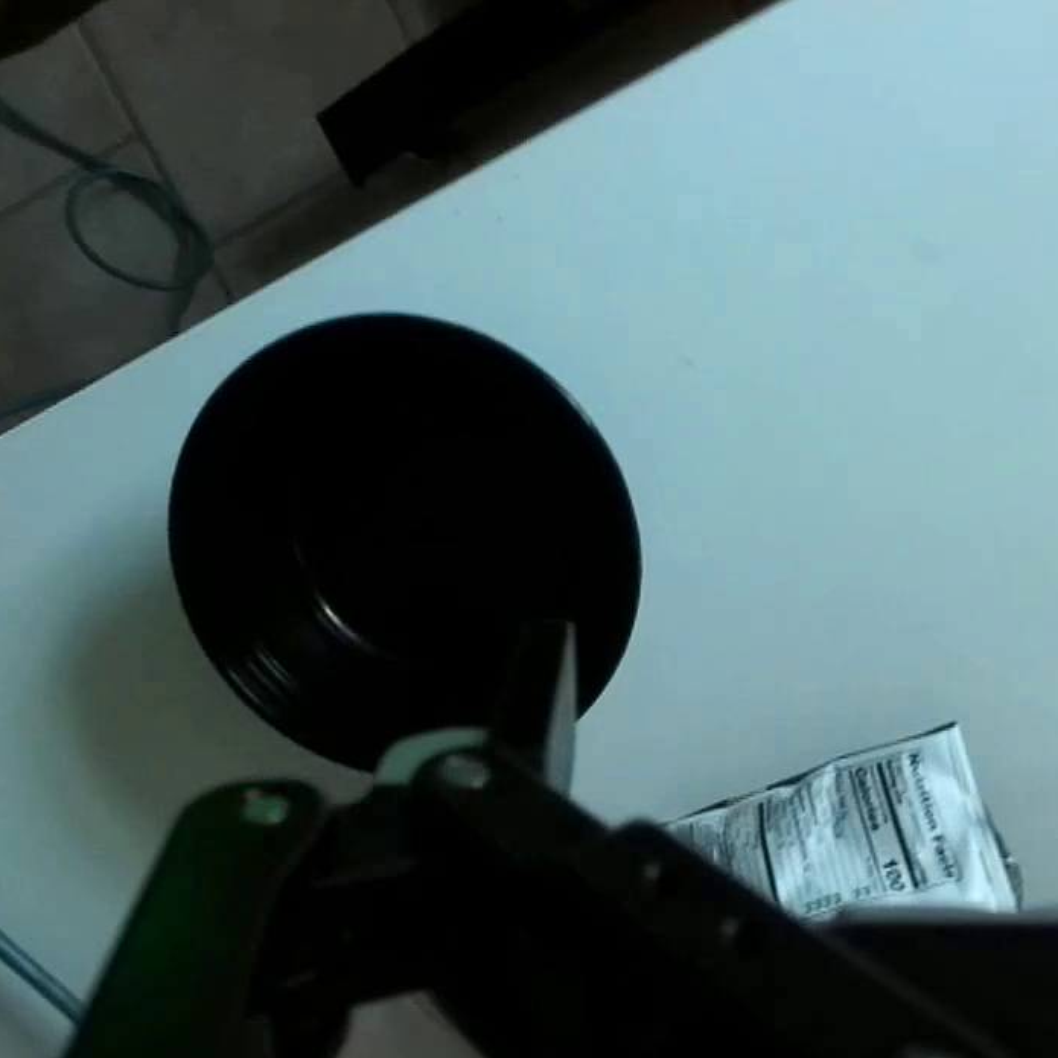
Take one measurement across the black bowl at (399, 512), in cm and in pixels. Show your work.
Physical size: about 17.8 cm
Opposite edges: (179, 590), (620, 472)
Size in pixels = sqrt((620 - 179)^2 + (590 - 472)^2) = 457 px
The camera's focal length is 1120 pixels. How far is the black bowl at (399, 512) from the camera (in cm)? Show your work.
Depth = focal length * physical size / size in pixels = 1120 * 17.8 / 457 = 43.6 cm
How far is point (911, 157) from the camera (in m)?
0.409
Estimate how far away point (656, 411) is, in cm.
44.4
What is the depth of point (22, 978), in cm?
53.6
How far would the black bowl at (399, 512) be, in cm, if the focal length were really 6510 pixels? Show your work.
Depth = focal length * physical size / size in pixels = 6510 * 17.8 / 457 = 253.6 cm
